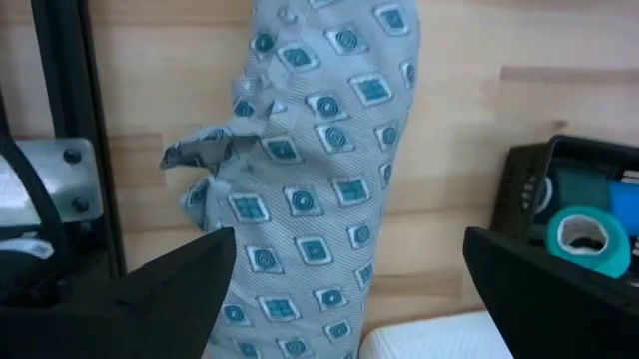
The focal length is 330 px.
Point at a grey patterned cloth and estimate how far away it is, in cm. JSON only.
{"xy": [298, 156], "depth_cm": 16.4}
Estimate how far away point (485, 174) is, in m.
0.28
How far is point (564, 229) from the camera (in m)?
0.24
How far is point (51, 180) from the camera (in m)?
0.19
